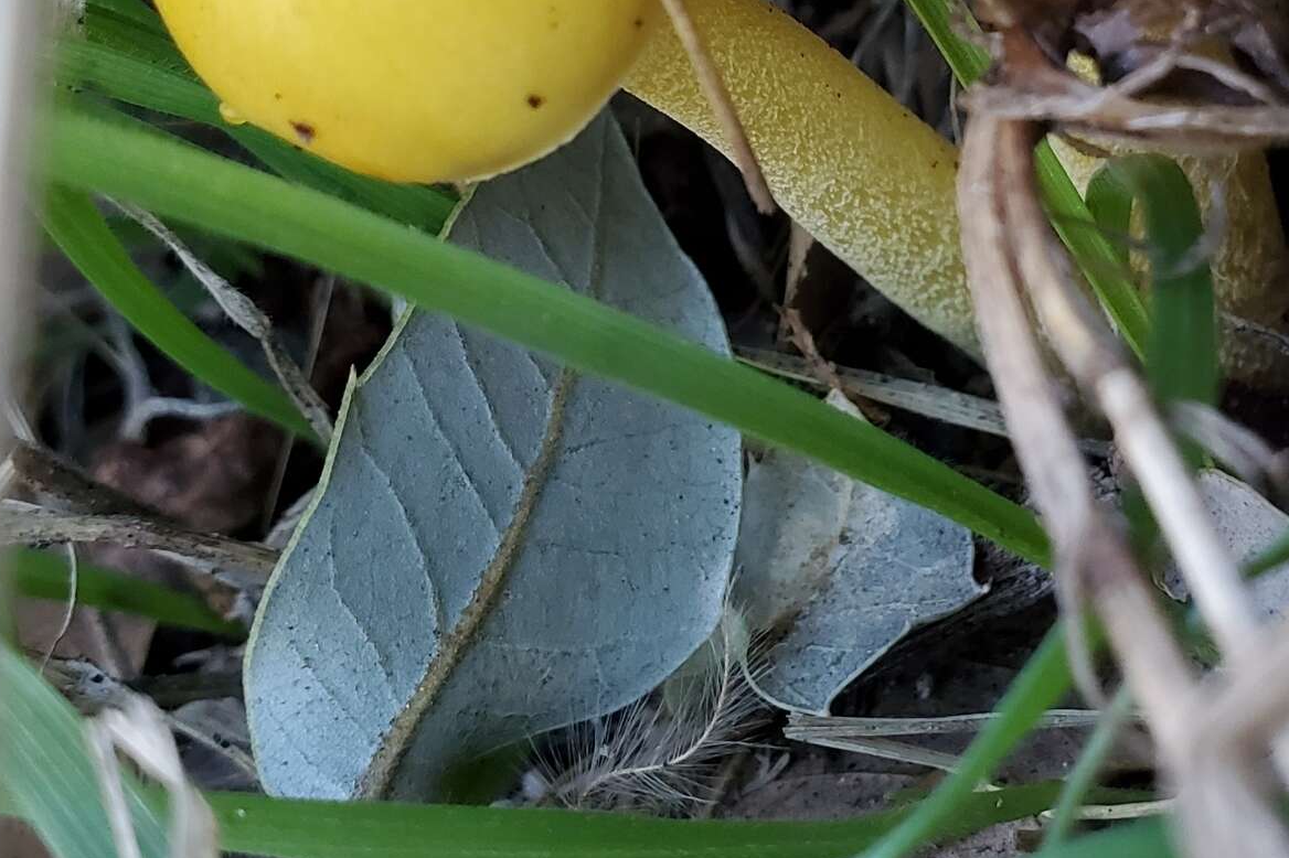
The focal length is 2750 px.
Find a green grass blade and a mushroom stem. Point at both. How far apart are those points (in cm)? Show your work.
Green grass blade: pixel (571, 839), depth ≈ 13.1 cm
Mushroom stem: pixel (1212, 178), depth ≈ 14.5 cm
Difference across the image ≈ 4.5 cm
Depth difference = 14.5 - 13.1 = 1.4 cm
Distance = √(difference across the image² + depth difference²) = √(4.5² + 1.4²) = 4.7 cm
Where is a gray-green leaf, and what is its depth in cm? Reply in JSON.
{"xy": [496, 518], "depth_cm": 15.1}
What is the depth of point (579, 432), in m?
0.152
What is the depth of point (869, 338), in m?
0.176
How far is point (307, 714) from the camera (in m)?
0.147
